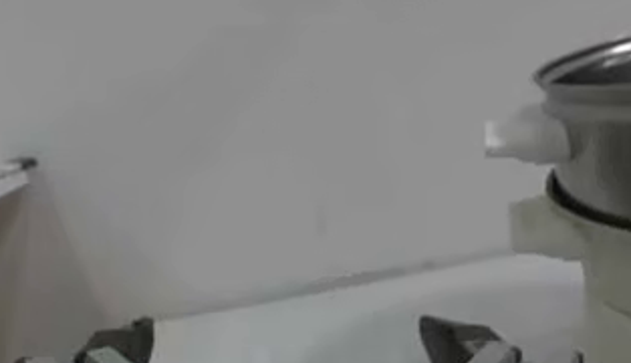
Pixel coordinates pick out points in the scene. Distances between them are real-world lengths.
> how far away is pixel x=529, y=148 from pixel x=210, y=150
~41.6 cm.
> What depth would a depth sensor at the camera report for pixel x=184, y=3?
~69.8 cm.
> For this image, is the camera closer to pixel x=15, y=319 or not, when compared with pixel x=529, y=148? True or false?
False.
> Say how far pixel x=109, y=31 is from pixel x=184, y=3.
~8.9 cm.
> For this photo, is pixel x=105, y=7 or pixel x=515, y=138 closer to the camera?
Pixel x=515, y=138.
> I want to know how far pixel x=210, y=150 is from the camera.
~73.3 cm.
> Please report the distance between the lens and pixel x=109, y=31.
~70.6 cm.
